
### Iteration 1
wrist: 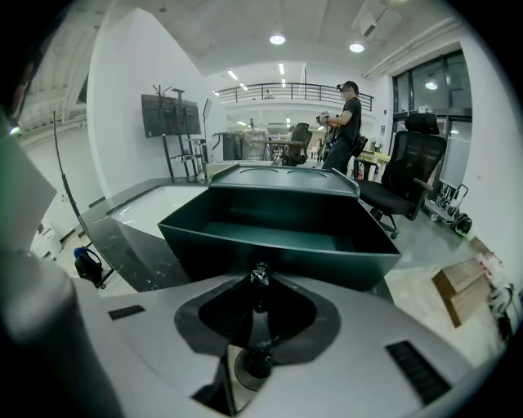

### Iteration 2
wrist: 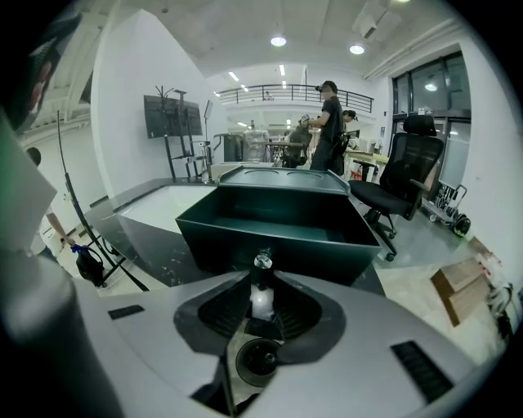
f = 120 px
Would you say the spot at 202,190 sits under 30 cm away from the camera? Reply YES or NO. NO
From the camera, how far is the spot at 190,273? 14.2 cm
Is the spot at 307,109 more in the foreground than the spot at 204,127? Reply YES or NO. NO
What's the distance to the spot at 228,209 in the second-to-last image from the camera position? 26.9 cm
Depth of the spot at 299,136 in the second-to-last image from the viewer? 212.5 cm
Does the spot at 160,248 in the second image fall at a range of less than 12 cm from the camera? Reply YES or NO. NO
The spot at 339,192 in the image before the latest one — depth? 16.4 cm
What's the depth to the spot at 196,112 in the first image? 181.7 cm
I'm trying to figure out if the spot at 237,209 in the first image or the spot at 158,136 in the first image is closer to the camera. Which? the spot at 237,209 in the first image
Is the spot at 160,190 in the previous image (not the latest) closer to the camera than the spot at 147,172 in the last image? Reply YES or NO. YES
